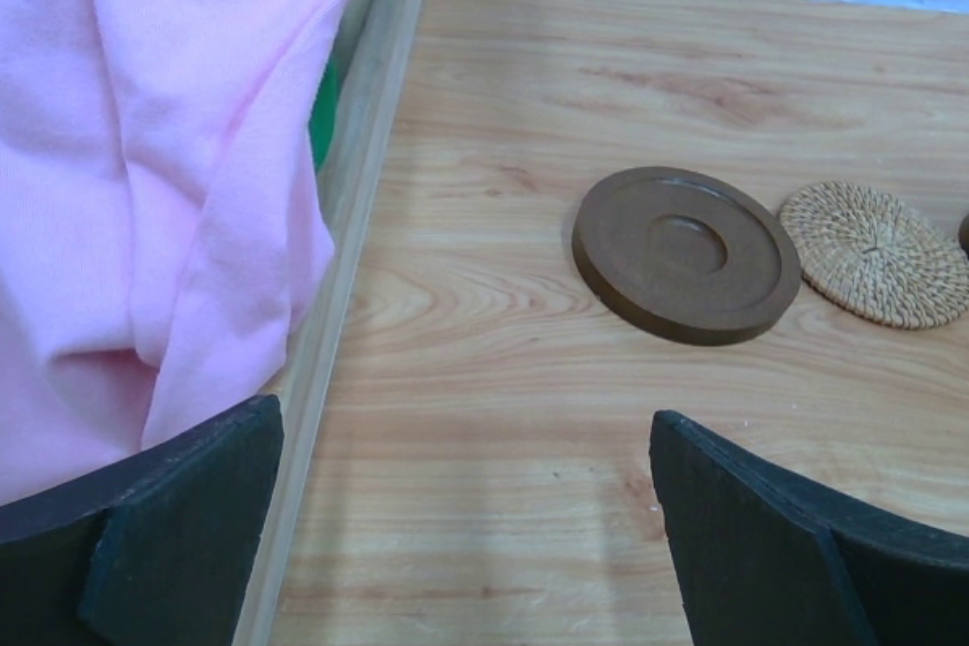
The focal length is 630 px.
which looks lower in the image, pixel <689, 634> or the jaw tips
Pixel <689, 634>.
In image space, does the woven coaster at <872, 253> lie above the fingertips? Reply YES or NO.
YES.
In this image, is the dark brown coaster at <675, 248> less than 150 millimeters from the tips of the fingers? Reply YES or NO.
NO.
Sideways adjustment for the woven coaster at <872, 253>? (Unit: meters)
Right: 0.204 meters.
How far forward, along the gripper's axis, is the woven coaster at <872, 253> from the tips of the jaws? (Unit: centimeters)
16.2 centimeters.
